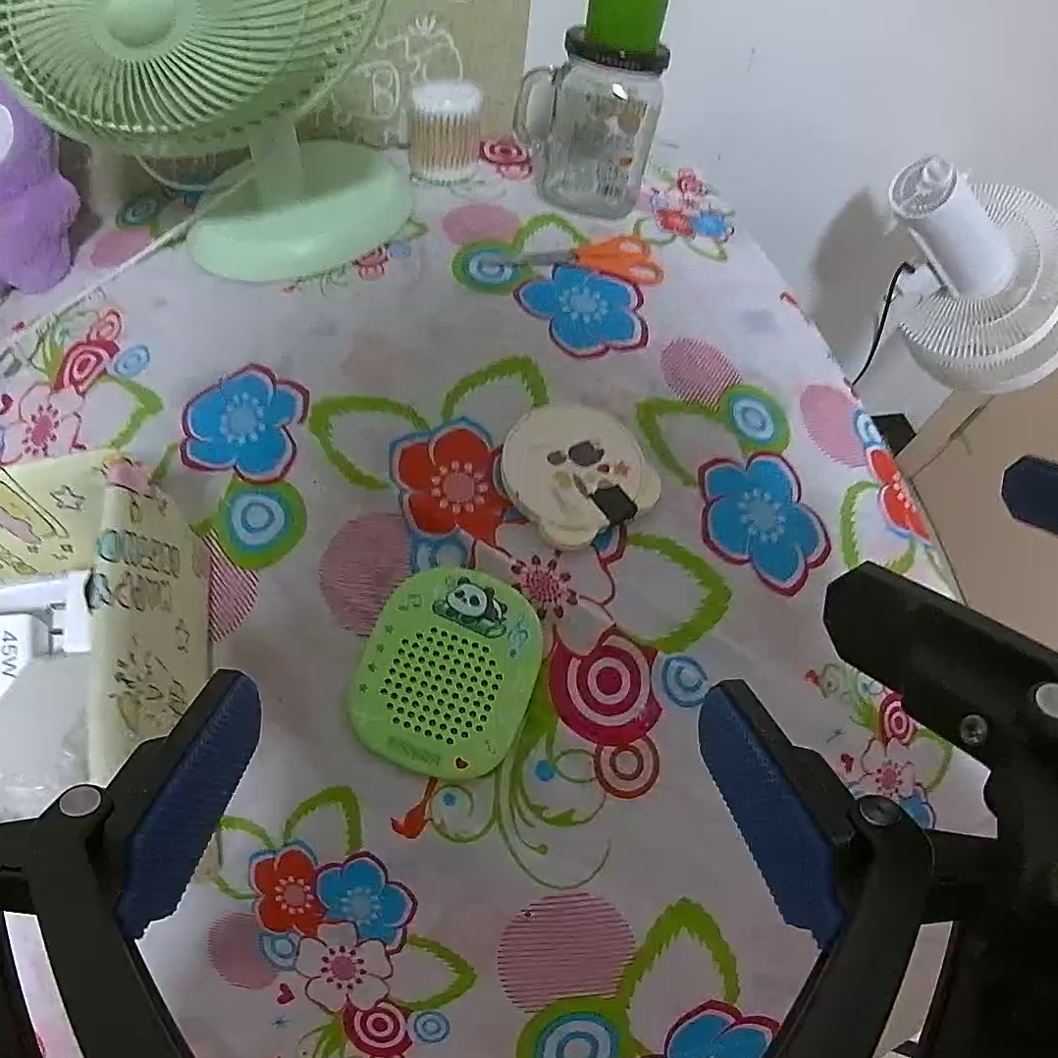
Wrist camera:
To push the white carton @ x=9, y=662 out of the shot without it ever being centred, should the camera turn left or right? right
Scanning the photo from its right edge to its left, does the centre come before or after the white carton @ x=9, y=662? before
